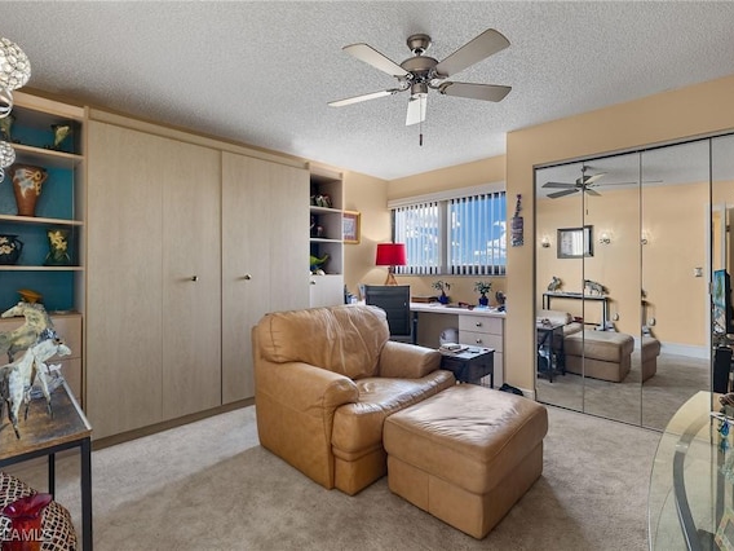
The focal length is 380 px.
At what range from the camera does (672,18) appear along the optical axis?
6.10 ft

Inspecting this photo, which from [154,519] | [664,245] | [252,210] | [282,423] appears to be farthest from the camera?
[252,210]

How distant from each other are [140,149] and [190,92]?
56 cm

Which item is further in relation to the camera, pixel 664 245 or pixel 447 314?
pixel 447 314

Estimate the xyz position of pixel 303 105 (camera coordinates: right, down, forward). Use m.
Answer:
(-0.48, -1.29, 2.93)

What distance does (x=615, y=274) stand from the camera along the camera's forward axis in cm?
301

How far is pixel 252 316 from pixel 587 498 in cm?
277

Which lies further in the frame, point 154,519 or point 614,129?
point 614,129

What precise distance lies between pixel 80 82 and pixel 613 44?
10.8 feet

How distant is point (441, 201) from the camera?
15.9 feet

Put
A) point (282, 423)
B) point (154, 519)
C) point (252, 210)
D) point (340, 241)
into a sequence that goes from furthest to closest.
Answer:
point (340, 241) > point (252, 210) > point (282, 423) > point (154, 519)

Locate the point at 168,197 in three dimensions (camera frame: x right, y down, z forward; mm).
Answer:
(-1516, -598, 2977)

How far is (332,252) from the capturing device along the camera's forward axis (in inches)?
173

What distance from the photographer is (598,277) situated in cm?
311

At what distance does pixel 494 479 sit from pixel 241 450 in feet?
5.54

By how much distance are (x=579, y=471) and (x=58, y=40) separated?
3809mm

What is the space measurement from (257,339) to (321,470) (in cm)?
91

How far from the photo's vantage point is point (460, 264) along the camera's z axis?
15.5 feet

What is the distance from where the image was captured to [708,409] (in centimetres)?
197

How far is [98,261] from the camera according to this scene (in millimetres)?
2647

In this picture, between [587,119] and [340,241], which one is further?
[340,241]

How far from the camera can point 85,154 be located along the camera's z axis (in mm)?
2606

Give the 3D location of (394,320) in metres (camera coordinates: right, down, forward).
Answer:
(0.30, 0.48, 4.08)
